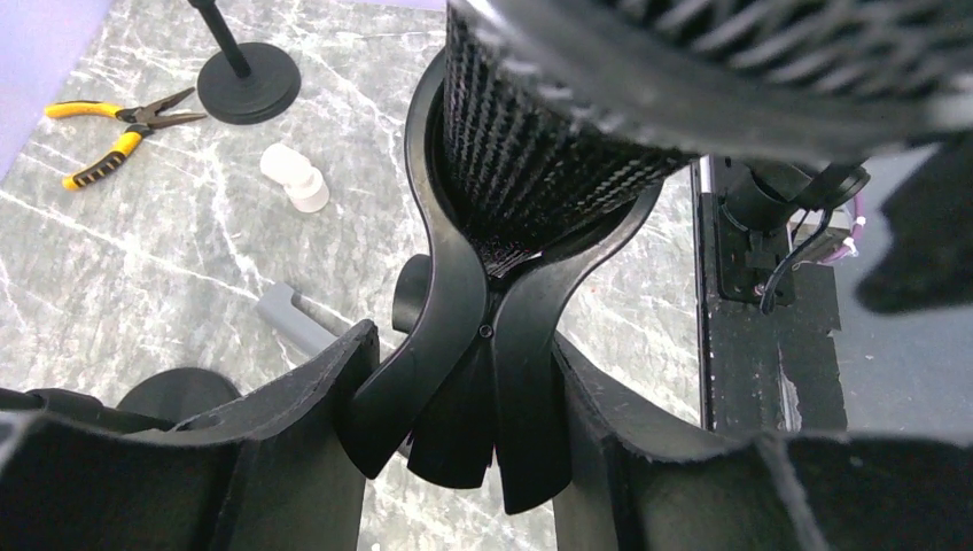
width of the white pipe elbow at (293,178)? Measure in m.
approx. 0.034 metres
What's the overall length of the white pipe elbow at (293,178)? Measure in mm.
approx. 72 millimetres
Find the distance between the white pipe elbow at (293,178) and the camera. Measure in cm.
approx. 45.7 centimetres
